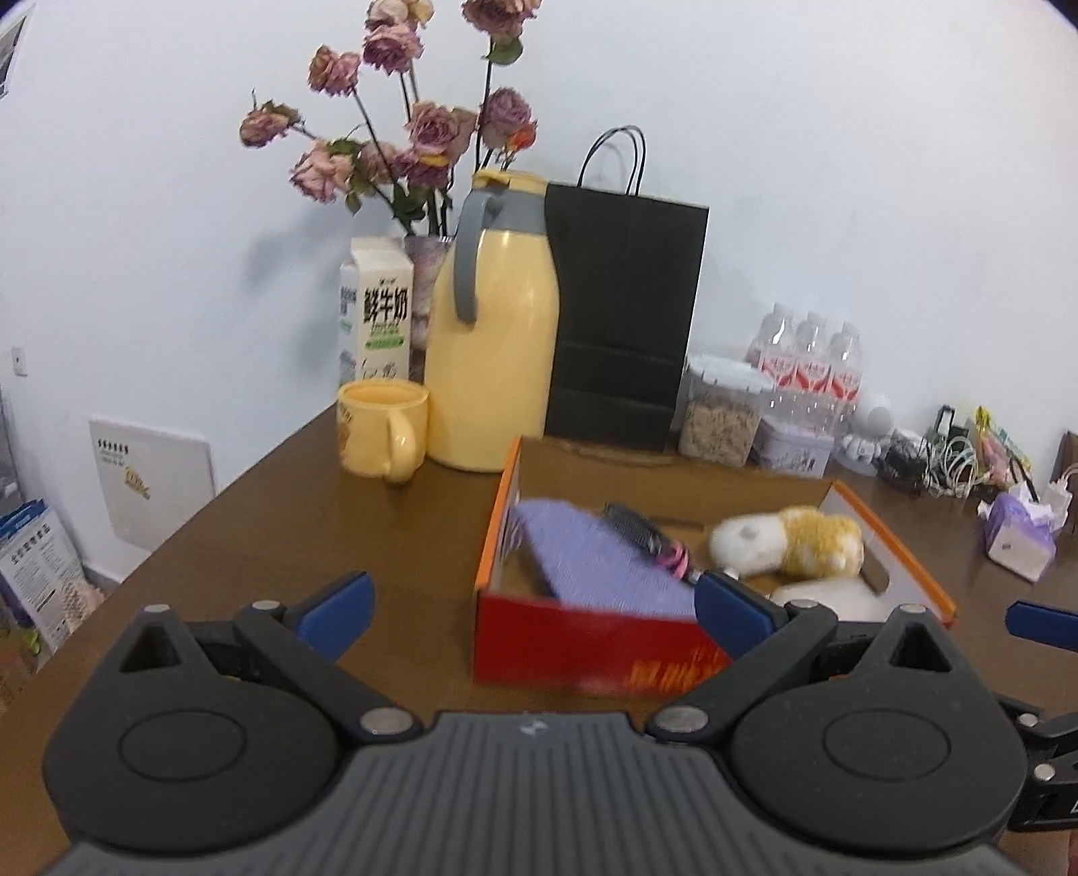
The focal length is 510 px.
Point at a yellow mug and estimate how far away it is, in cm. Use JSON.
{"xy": [379, 415], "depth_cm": 46.3}
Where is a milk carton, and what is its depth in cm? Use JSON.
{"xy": [376, 278], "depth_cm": 54.4}
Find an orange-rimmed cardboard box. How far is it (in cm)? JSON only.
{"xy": [533, 640], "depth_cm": 25.2}
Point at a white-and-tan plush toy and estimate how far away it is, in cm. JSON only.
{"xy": [802, 542], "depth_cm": 36.8}
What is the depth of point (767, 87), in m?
0.56
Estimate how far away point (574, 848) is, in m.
0.04
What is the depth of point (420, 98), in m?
0.61
